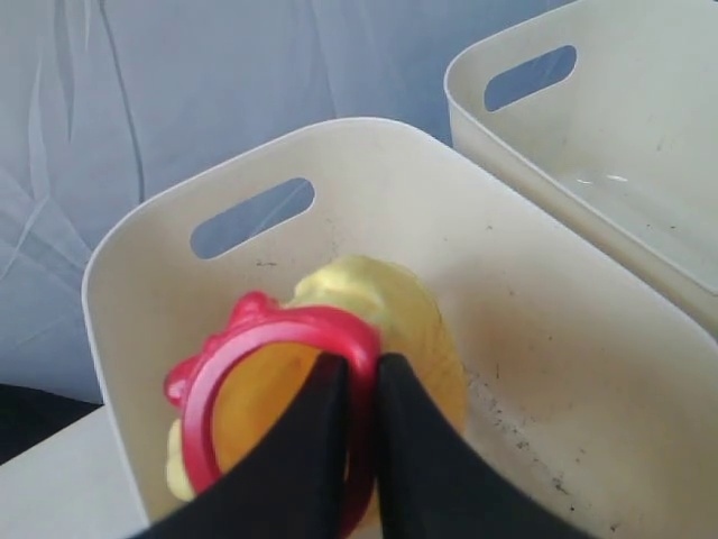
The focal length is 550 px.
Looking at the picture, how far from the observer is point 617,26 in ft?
1.245

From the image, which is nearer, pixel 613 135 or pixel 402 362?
pixel 402 362

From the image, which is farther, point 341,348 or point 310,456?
point 341,348

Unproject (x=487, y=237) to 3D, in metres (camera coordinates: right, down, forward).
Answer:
(0.064, -0.003, 0.271)

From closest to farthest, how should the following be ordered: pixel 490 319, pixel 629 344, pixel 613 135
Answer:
pixel 629 344 → pixel 490 319 → pixel 613 135

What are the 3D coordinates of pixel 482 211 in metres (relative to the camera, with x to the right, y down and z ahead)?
(0.061, -0.016, 0.268)

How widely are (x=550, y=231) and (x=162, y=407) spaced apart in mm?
175

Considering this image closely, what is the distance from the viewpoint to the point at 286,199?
0.483 metres

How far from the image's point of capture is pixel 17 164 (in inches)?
16.27

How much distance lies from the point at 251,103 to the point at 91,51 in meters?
0.125

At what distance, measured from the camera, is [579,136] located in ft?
1.395

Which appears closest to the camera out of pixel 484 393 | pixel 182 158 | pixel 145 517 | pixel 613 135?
pixel 145 517

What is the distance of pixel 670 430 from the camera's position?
0.657 feet

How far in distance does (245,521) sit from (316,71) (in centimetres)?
45.4

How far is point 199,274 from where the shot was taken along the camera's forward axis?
12.37 inches

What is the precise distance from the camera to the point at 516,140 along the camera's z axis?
0.406m

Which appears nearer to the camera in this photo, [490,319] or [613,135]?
[490,319]

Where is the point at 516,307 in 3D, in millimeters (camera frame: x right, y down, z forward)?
(77, 30, 268)

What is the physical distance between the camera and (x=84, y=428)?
1.199ft

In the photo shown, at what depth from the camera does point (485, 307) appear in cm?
29.3

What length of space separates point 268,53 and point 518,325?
30.3 centimetres

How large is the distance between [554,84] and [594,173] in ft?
0.284

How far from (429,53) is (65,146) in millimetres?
321
